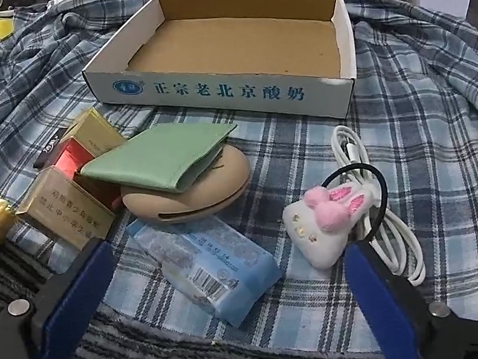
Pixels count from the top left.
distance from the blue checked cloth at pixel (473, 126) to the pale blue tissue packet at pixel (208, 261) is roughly 24.0 cm
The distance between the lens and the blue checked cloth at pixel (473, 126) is 20.8 cm.
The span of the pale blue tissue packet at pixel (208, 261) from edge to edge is 4.5 cm.
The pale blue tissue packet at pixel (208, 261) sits 15.5 cm from the camera.
